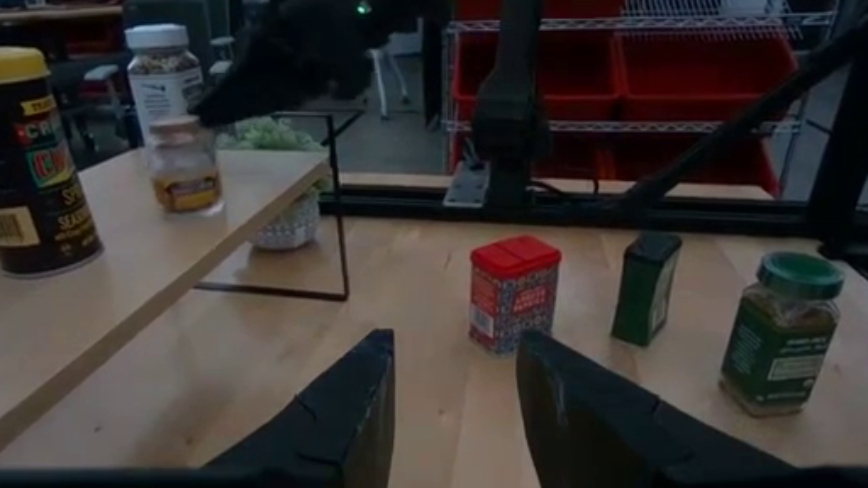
- Vertically in the image, from the tan-lidded jar located at 185,171 to the white jar located at 165,68: up or down?
Options: down | up
- up
- is the tan-lidded jar located at 185,171 more than 80 millimetres across
Options: Yes | No
- No
